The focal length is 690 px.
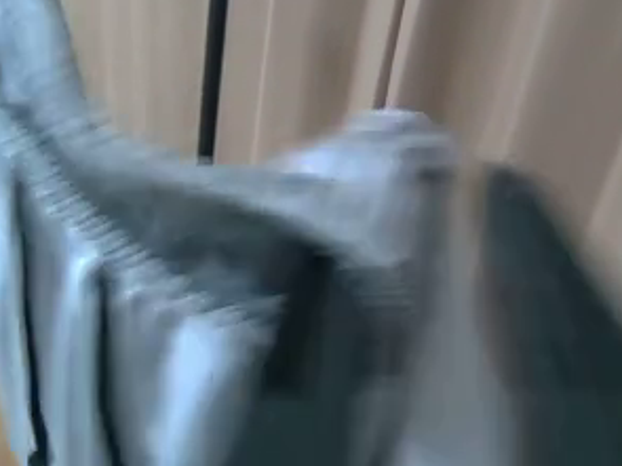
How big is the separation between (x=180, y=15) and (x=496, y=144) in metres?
0.680

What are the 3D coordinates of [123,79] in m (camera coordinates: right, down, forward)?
(-0.374, -0.312, 1.408)

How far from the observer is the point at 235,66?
3.482ft

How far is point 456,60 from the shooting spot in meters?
0.798

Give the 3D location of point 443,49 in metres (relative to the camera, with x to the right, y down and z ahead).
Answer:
(0.159, -0.219, 0.795)

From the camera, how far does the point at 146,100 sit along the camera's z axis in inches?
54.35

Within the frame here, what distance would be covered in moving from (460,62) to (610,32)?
0.668 feet

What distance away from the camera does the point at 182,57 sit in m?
1.237

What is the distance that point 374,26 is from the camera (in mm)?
836

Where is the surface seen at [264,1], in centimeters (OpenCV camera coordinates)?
(-6.4, -33.0, 96.7)

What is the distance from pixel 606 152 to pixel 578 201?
0.069m

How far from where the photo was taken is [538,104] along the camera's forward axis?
0.698 meters

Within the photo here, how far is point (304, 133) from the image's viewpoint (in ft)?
3.511

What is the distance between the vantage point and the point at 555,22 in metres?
0.644

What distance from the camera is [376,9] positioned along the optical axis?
2.706 ft
